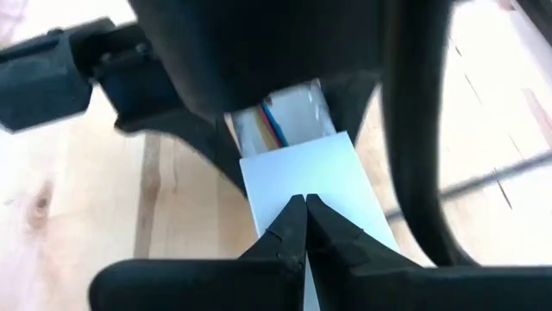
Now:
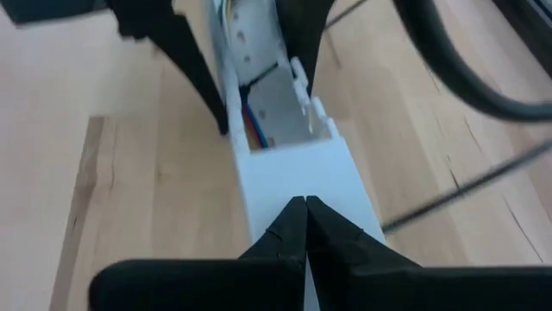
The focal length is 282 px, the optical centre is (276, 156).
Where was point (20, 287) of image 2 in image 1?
hidden
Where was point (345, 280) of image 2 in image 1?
on the gripper
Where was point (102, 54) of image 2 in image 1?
hidden
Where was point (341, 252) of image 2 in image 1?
on the gripper
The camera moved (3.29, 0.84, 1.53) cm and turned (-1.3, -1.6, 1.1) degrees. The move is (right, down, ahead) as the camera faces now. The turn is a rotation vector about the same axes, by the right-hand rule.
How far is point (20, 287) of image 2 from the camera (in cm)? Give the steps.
Match in image 1: hidden, so can't triangulate
Depth by eye ≈ 11.9 cm
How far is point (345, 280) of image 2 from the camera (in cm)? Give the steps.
Match in image 1: it moves with the camera, so can't triangulate
Depth by eye ≈ 6.1 cm
